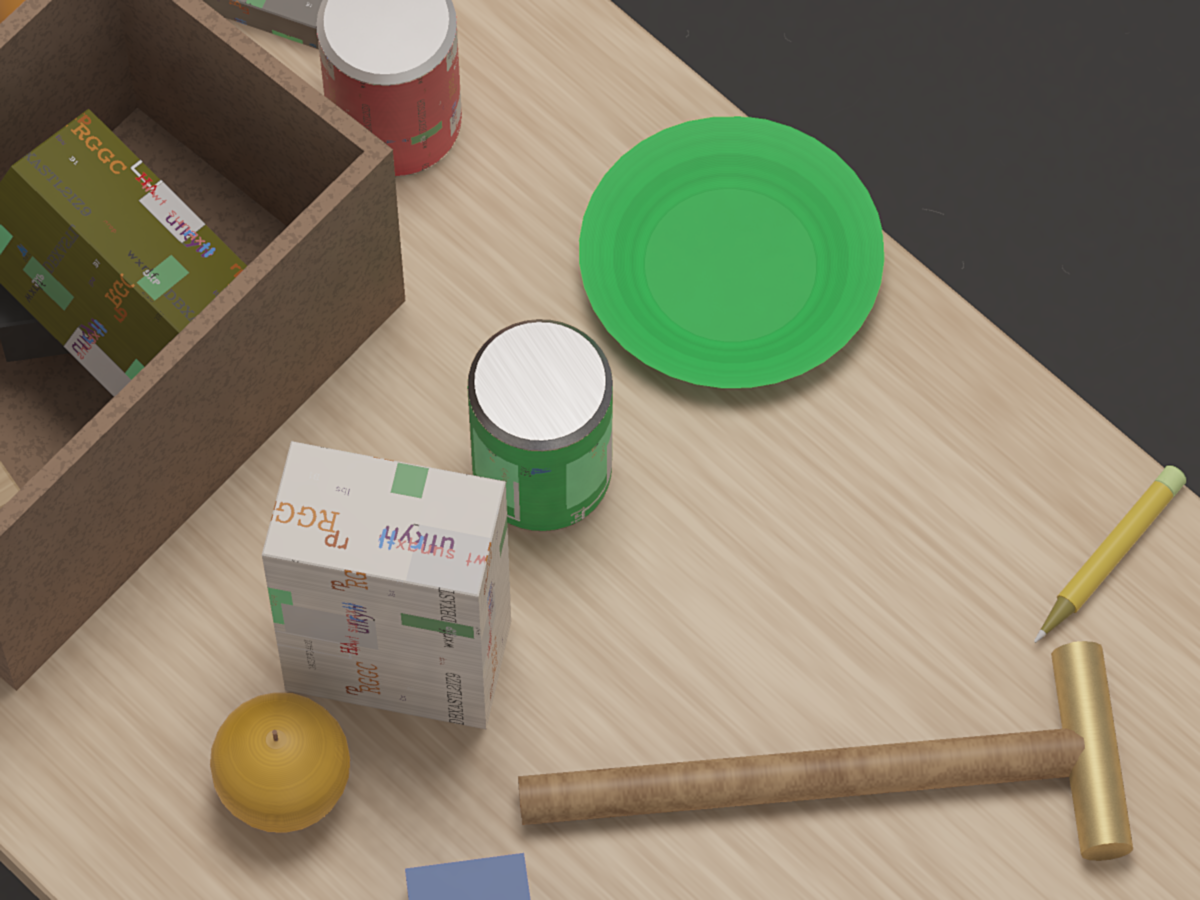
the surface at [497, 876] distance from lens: 2.17 m
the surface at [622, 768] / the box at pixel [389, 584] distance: 0.19 m
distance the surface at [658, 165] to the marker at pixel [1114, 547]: 0.33 m
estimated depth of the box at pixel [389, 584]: 2.08 m
